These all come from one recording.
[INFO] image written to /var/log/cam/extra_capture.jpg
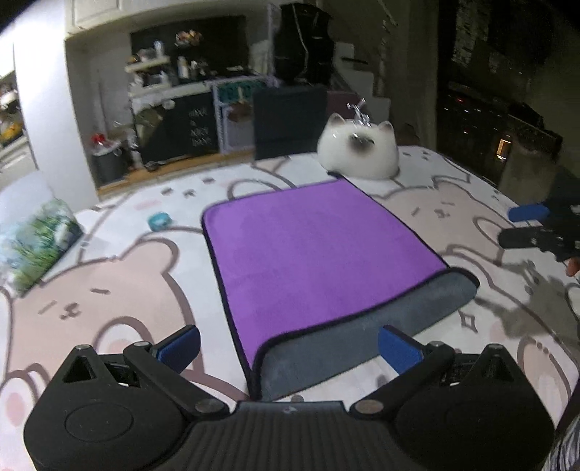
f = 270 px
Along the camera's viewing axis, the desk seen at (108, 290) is 12 inches out.
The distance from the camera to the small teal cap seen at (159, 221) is 16 inches.
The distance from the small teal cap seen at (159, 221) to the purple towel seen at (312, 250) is 10 inches.
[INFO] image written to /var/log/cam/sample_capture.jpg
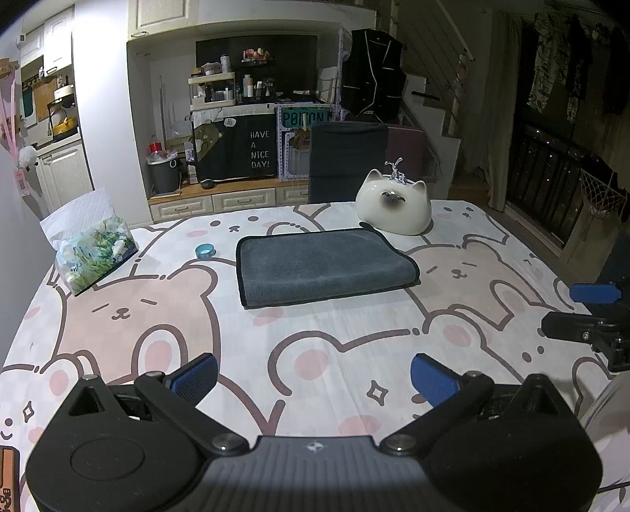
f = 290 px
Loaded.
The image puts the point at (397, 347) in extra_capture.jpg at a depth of 5 inches.
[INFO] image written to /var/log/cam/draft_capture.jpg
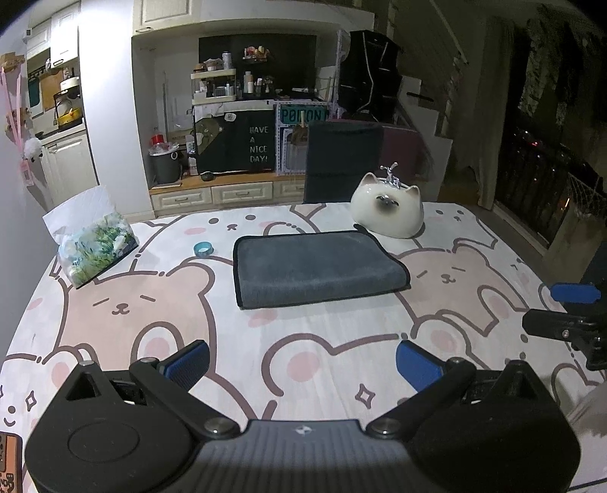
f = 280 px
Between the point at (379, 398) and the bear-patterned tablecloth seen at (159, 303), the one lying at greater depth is the bear-patterned tablecloth seen at (159, 303).
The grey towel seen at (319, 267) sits 20 inches from the camera.
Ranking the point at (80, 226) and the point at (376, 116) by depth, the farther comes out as the point at (376, 116).
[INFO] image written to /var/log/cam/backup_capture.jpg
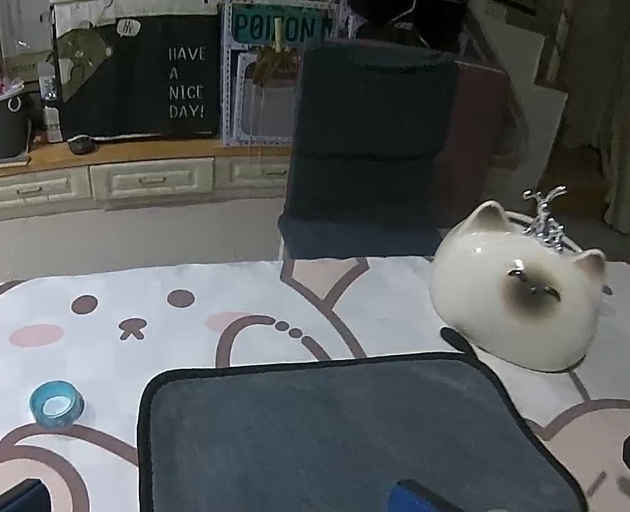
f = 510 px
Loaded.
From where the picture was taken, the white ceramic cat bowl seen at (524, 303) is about 17 inches away.
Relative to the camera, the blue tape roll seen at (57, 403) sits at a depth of 13 inches.
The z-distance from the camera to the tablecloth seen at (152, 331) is 16 inches.
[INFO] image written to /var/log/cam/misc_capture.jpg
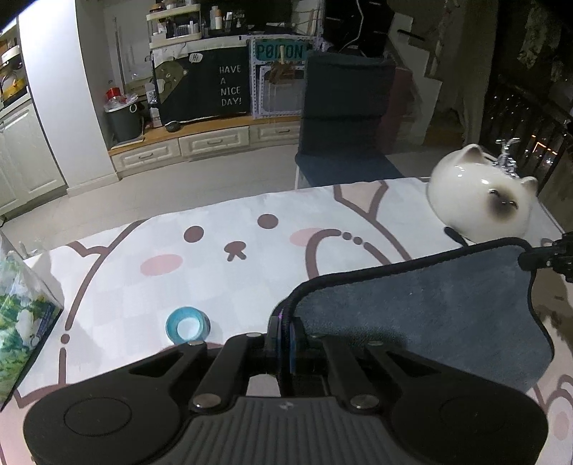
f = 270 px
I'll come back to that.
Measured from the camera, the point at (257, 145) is 71 inches away.
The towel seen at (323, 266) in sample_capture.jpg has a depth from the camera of 20 inches.
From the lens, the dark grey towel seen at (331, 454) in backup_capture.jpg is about 13 inches away.
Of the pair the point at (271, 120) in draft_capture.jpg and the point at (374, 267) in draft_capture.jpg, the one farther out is the point at (271, 120) in draft_capture.jpg.
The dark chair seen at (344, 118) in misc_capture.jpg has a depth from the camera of 36 inches.
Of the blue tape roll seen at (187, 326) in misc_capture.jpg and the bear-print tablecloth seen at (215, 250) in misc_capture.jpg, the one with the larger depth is the bear-print tablecloth.
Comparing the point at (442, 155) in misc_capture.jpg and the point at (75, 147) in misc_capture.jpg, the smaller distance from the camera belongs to the point at (75, 147) in misc_capture.jpg.
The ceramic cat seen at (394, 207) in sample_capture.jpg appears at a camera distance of 24 inches.
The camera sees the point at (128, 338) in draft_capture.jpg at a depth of 15 inches.
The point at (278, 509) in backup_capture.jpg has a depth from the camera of 11 inches.
